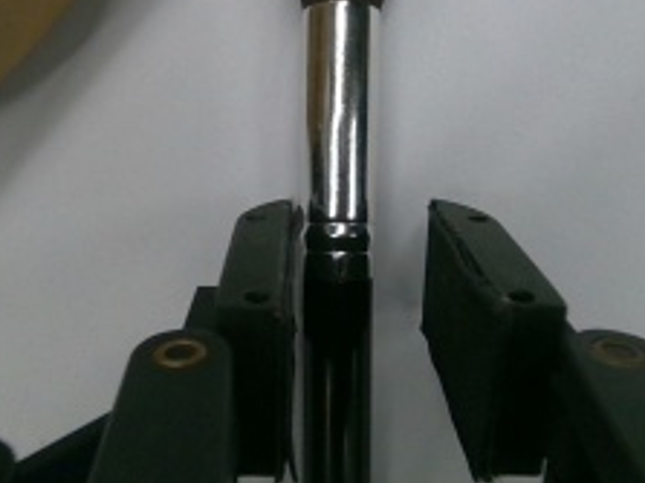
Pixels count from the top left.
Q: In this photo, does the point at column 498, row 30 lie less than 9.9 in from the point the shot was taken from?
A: Yes.
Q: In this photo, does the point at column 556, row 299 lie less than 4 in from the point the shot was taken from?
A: Yes.
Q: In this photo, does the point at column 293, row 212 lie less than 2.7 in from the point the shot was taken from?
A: No.
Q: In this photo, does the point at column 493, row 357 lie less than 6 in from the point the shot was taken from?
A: Yes.
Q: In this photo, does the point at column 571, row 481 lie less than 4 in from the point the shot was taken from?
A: Yes.
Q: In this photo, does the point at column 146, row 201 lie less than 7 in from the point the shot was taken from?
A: Yes.
